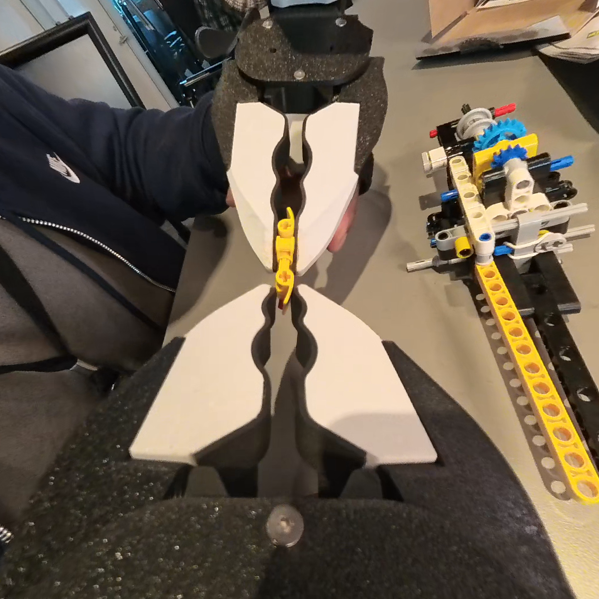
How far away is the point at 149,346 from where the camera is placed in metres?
0.273

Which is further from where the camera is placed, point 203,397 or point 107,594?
point 203,397

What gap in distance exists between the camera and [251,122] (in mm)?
163

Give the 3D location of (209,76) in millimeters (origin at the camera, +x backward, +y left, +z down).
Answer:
(-531, 155, -374)

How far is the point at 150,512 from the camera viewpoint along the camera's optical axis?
0.048 meters

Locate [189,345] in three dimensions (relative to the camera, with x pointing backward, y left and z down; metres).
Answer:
(-0.090, 0.033, 0.014)

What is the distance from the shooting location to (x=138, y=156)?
1.055 ft

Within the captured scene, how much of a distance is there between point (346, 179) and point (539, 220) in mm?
86

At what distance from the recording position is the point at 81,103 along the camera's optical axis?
316mm

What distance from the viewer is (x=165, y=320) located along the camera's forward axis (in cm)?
29.8

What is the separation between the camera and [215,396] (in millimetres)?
74

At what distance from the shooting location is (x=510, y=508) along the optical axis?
0.188 feet

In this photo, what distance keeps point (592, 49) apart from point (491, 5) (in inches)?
8.55

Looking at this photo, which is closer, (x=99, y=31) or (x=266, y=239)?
(x=266, y=239)

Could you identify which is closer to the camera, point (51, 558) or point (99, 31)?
point (51, 558)

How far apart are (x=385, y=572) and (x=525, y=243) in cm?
15.7

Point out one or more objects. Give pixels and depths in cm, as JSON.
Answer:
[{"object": "yellow beam", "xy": [536, 379], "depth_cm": 12.0}]

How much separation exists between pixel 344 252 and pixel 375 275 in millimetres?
35
